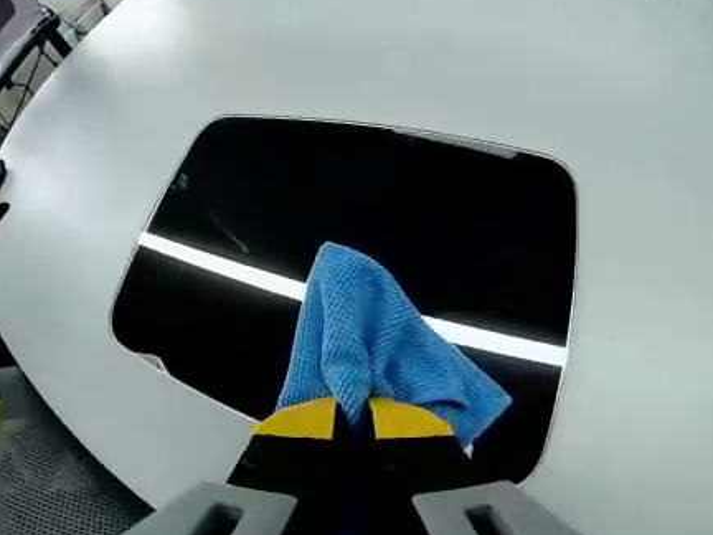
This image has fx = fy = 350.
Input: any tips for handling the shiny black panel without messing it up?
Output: Keep hard gripper parts off the glossy face and use only light, even pressure so it doesn't get scratched.
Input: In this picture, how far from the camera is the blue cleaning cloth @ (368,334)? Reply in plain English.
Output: Maybe 0.114 m.
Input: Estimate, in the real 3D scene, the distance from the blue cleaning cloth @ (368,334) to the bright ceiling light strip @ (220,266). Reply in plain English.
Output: About 0.092 m, straight-line.
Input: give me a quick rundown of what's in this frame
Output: A gripper with yellow-tipped fingers is holding a blue cloth over a glossy black panel with rounded corners. The panel lies on a white table with a curved edge. Some dark mesh material shows at the lower left, and there's partly visible clutter at the upper left.
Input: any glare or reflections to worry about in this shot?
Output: Yes, a bright streak across the glossy panel
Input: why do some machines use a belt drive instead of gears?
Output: Belts run quieter, need no lubrication and can link shafts that are far apart.
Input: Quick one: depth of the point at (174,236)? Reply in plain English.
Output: Roughly 0.179 m.
